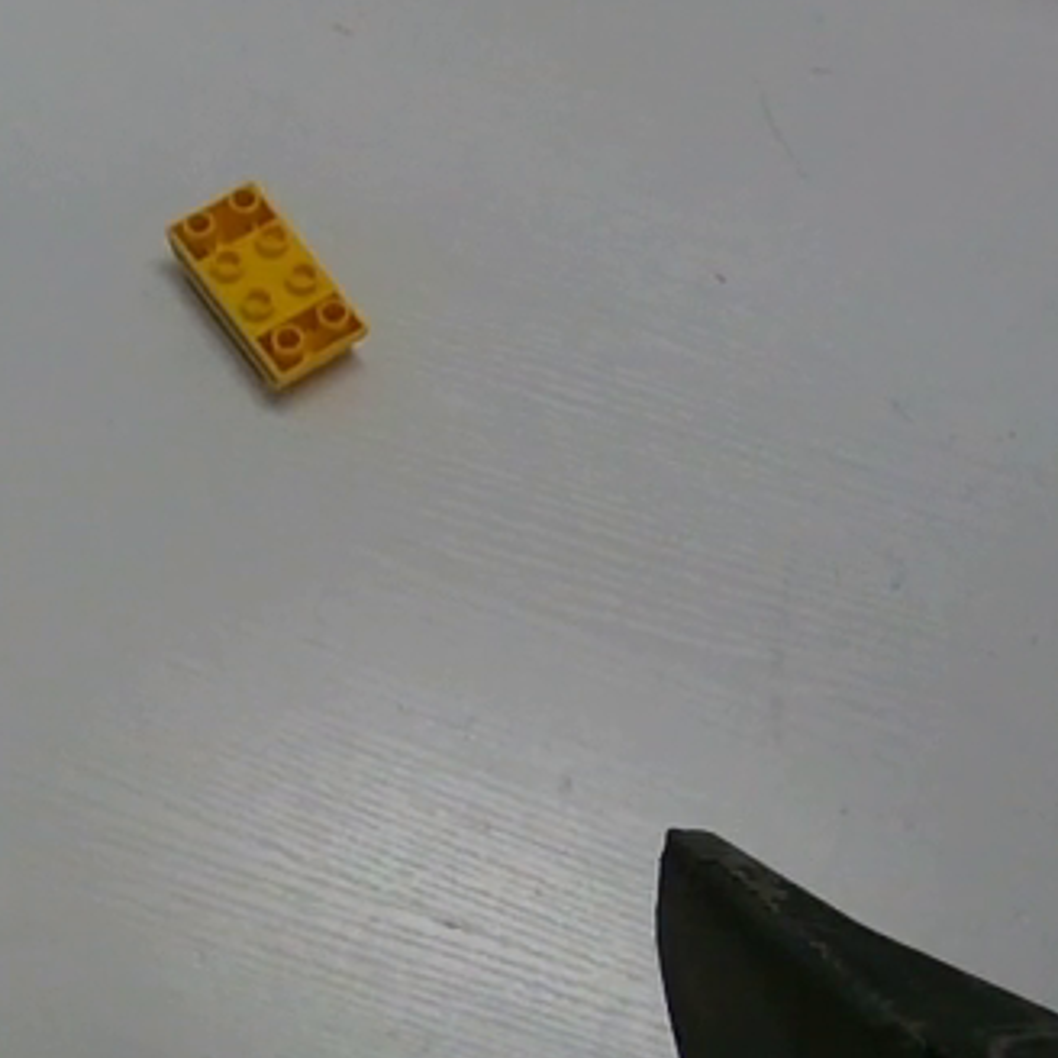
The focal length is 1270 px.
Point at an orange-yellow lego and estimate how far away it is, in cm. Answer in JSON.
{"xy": [269, 285], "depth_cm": 37.9}
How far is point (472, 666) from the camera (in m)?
0.366
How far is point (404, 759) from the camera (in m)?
0.358
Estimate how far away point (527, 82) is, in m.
0.427
